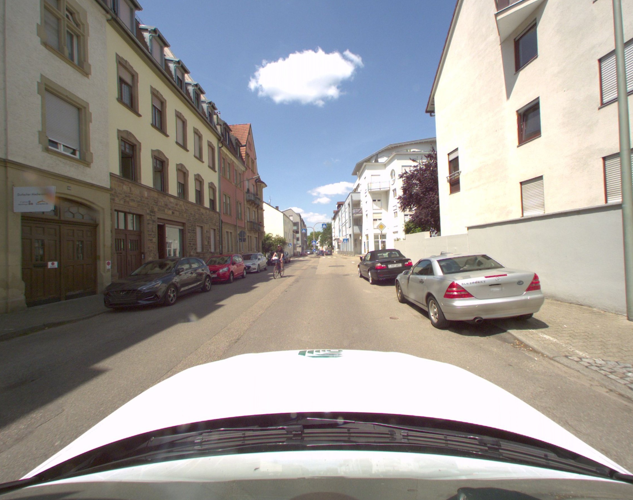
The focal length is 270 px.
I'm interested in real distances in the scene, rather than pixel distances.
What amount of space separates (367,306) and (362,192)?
38.9 meters

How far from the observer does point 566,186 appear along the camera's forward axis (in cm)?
844

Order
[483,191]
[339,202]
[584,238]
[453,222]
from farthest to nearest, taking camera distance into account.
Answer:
[339,202] → [453,222] → [483,191] → [584,238]

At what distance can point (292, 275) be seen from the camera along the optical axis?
15.7 metres

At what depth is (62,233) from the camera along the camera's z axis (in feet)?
30.5

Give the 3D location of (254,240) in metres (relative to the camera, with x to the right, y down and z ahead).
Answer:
(-7.80, -1.21, 34.23)

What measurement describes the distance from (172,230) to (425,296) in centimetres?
1723

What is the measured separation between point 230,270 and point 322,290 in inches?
236

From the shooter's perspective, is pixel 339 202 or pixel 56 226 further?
pixel 339 202

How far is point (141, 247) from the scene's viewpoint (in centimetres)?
1324

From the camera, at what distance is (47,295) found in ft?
28.7

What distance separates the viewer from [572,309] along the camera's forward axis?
5.31m

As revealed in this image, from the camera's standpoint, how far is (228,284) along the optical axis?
13.3 metres

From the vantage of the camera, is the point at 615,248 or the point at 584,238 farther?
the point at 584,238

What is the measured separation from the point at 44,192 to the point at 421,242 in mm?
14726

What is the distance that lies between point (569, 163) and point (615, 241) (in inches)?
191

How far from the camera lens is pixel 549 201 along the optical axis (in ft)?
29.6

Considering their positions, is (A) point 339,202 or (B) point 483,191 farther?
(A) point 339,202

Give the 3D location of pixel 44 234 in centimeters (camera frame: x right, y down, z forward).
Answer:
(-872, -50, 872)

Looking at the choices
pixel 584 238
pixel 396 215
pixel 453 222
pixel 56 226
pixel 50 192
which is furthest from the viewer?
pixel 396 215

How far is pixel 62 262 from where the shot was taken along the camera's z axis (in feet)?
30.5

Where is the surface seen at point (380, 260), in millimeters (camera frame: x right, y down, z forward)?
(2521, 425, 10675)

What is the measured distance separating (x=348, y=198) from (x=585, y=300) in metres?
44.2
